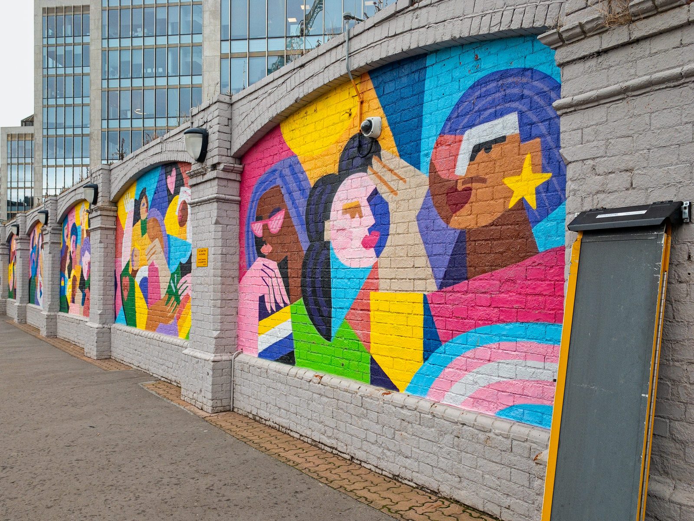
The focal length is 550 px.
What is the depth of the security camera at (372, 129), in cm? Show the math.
Endpoints: (375, 116), (375, 138)
Real span ≈ 21.7 cm
Span in pixels = 138 - 116 = 22 px
Distance = focal length * real span / span in pixels = 550 * 21.7 / 22 = 542.5 cm
